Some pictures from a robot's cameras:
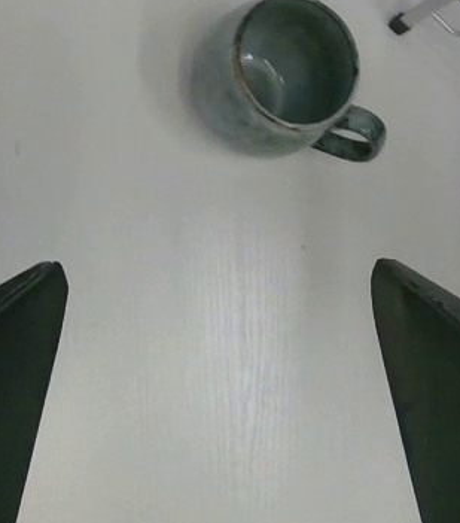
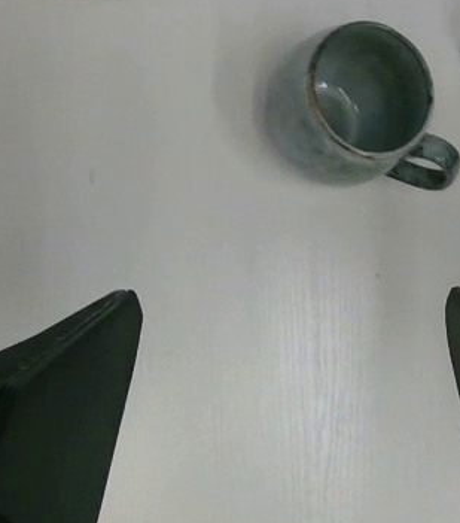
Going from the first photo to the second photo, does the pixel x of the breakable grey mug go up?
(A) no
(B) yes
(B)
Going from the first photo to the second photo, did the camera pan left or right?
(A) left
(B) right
(A)
